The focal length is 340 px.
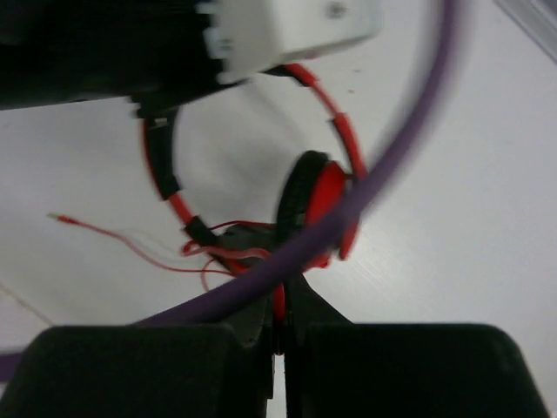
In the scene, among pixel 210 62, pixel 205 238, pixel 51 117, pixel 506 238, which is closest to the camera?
pixel 210 62

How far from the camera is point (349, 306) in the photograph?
46.9 centimetres

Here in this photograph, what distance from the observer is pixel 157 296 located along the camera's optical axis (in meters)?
0.456

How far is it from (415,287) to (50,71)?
46.6 cm

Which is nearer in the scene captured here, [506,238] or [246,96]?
[246,96]

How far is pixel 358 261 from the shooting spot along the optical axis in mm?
463

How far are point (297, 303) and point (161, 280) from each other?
40.4cm

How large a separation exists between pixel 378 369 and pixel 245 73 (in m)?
0.140

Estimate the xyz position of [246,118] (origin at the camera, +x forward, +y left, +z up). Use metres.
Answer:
(0.437, 0.046, 0.118)

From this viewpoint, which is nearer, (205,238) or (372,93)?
(205,238)

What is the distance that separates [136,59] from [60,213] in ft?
1.231

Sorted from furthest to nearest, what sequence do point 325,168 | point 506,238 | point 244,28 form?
point 506,238 → point 325,168 → point 244,28

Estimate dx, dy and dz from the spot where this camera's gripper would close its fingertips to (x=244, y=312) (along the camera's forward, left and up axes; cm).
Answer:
(-6.2, 0.8, -0.2)

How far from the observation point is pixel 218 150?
440 millimetres

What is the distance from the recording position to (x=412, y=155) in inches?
17.79

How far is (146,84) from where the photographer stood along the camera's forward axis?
0.520 ft

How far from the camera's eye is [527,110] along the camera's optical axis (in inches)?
17.79

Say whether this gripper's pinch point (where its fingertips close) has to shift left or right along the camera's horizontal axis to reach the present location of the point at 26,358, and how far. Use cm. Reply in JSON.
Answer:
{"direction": "left", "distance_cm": 2.2}

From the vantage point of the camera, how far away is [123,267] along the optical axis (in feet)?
1.477

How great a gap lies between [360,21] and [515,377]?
0.132 metres

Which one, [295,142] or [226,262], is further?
[295,142]

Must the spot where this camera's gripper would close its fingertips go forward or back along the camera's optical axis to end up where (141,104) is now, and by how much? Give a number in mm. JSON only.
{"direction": "forward", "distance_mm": 40}

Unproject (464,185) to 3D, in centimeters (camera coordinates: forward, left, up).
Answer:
(45.9, -24.5, 3.4)

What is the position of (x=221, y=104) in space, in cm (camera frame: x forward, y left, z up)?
(43.3, 7.8, 13.6)

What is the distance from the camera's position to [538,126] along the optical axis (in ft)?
1.492

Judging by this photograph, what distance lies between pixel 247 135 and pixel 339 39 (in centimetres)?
31.9

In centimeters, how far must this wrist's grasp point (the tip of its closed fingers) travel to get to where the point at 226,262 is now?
16.4
